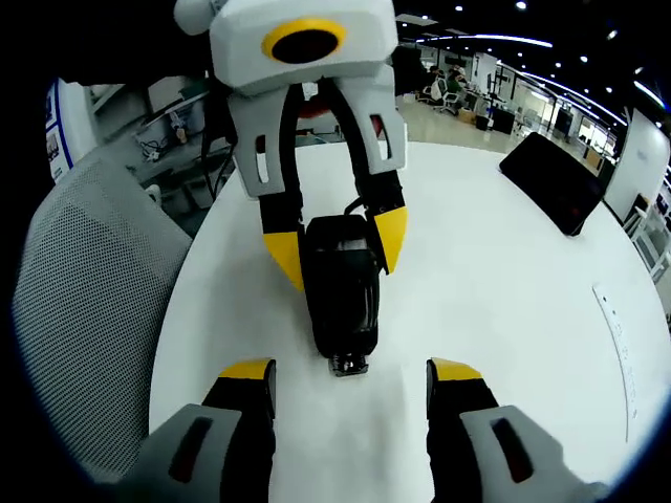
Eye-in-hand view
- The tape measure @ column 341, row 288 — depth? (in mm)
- Roughly 119 millimeters
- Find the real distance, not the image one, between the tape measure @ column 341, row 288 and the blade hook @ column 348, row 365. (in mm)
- Roughly 63 millimeters
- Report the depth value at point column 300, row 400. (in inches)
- Roughly 5.4 inches
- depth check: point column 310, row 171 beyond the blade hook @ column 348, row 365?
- Yes
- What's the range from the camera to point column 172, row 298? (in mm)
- Roughly 195 millimeters
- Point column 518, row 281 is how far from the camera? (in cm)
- Roughly 19.4 centimeters
